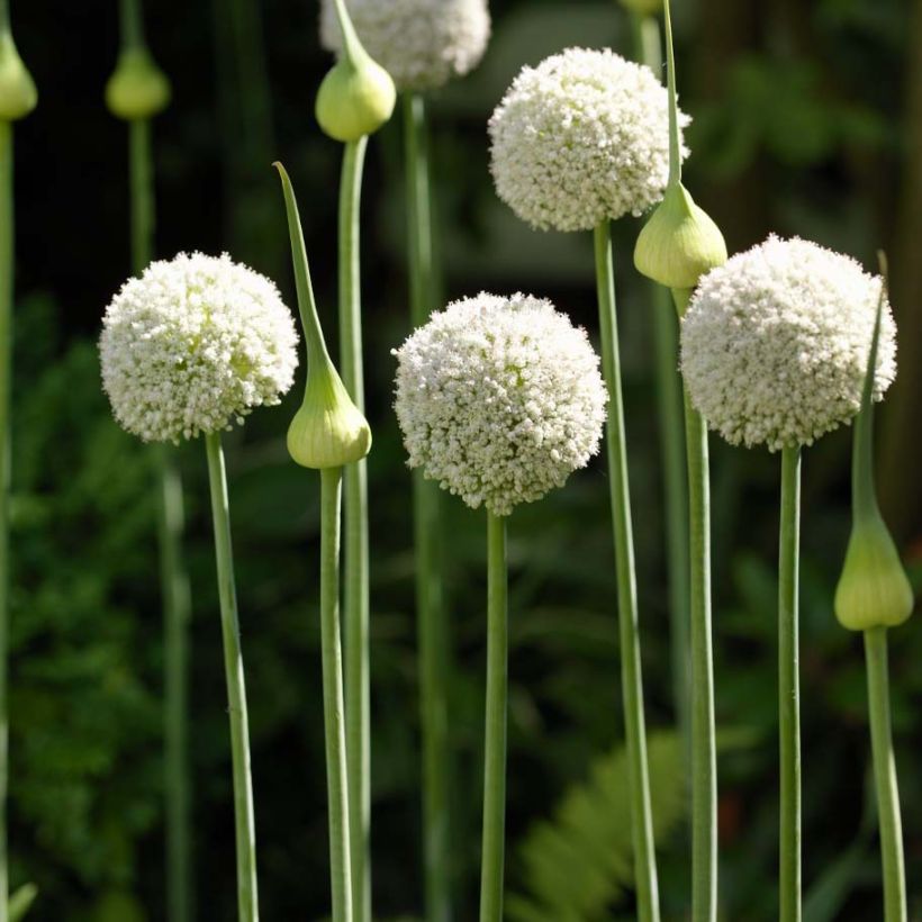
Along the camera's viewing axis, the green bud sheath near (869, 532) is 70 centimeters out.
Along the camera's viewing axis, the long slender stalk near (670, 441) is 102 centimeters out.
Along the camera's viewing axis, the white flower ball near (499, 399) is 71 centimeters out.
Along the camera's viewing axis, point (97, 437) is 142 centimeters out.
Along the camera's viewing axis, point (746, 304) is 69 centimeters out.
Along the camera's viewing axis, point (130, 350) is 75 centimeters out.
